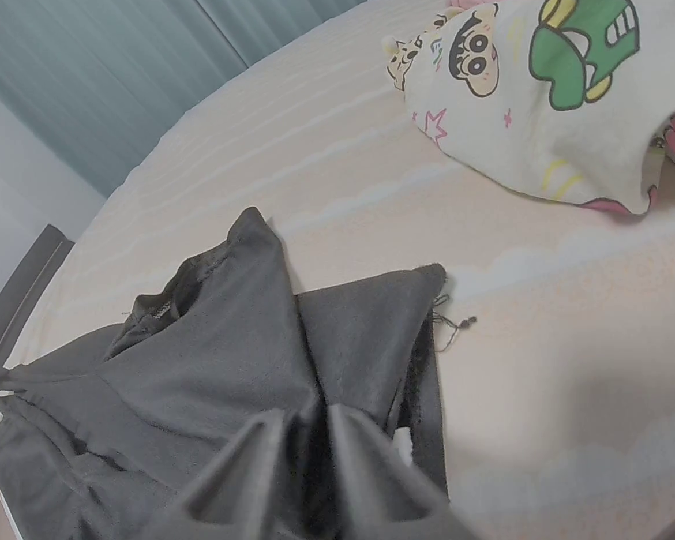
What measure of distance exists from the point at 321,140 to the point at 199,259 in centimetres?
15.1

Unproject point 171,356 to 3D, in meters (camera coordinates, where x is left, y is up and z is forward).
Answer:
(0.103, -0.056, 0.167)

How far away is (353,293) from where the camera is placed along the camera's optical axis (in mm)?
144

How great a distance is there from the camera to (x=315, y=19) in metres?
1.099

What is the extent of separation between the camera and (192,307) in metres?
0.203

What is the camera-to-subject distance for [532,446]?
0.078m

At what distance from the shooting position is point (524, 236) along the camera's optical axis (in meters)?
0.119

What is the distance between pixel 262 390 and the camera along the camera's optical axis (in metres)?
0.127

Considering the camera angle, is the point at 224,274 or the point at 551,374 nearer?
the point at 551,374

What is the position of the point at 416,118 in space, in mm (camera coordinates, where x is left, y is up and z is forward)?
(-54, 99, 183)

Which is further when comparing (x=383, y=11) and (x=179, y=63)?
(x=179, y=63)

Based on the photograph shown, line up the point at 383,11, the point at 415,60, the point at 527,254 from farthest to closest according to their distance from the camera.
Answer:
the point at 383,11, the point at 415,60, the point at 527,254

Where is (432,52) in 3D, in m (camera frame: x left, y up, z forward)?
(-0.064, 0.137, 0.161)

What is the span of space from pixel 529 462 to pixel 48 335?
0.583 meters

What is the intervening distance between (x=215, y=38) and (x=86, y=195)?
64.96 inches

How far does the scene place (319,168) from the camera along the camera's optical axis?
230mm

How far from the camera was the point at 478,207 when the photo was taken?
139 mm

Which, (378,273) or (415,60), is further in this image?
(415,60)

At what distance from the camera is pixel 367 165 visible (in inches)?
7.93

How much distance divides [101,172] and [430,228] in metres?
2.605

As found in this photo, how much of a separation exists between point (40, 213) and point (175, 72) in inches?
56.66

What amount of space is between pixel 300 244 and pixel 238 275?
5.2 cm

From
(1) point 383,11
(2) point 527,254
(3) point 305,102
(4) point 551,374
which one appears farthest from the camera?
(1) point 383,11
